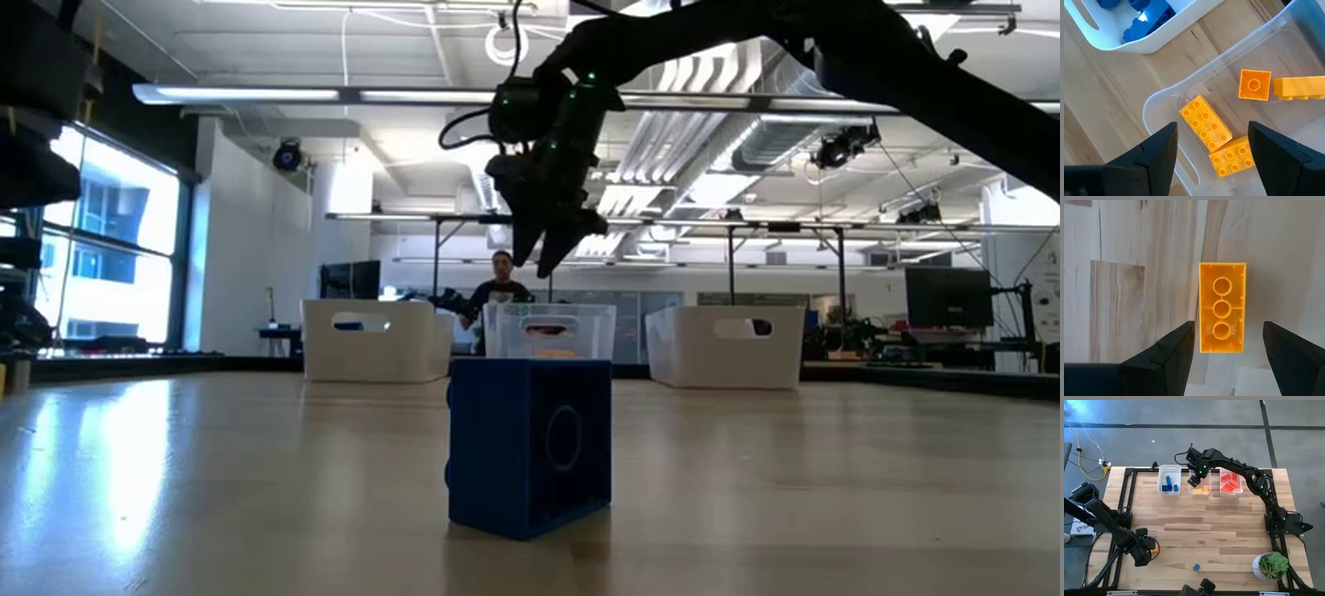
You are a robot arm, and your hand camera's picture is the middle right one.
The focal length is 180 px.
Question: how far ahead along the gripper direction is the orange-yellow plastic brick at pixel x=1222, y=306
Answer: 0.017m.

